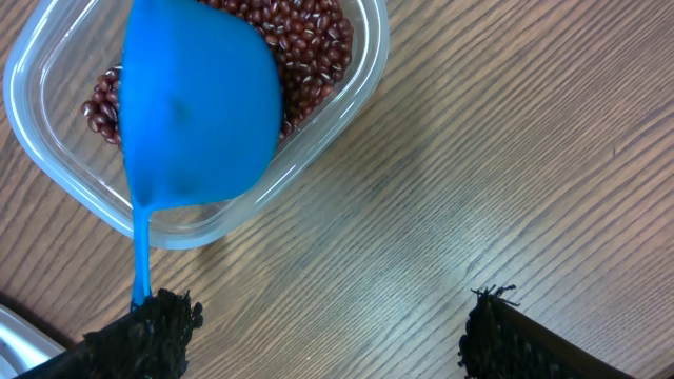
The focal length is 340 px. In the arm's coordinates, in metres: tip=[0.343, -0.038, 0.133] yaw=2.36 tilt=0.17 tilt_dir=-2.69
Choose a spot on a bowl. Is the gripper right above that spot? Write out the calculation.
Bowl: pixel (47, 120)
Where the gripper would land: (323, 184)
Gap right in the image ≈ -0.124 m
Gap up in the image ≈ 0.046 m
Image right, in the arm's axes = (cos(yaw), sin(yaw)) = (cos(2.36), sin(2.36)) = (-0.710, 0.704)
Image up, in the arm's axes = (-sin(yaw), cos(yaw)) = (-0.704, -0.710)
Move = gap right * image right + gap up * image up = -0.124 * (-0.710, 0.704) + 0.046 * (-0.704, -0.710) = (0.056, -0.120) m
Goal = tip + move = (0.343, -0.038) + (0.056, -0.120) = (0.399, -0.158) m
Distance to move = sqrt(0.056^2 + (-0.120)^2) = 0.132 m
Lined up (within 0.02 m)? 0.132 >= 0.02, so no
